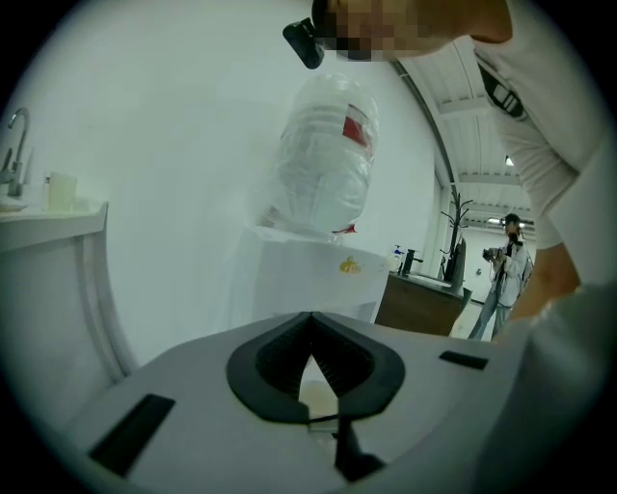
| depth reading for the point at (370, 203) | 68.6 cm |
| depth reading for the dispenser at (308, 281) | 20.1 cm |
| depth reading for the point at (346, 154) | 25.1 cm |
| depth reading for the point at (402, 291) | 70.5 cm |
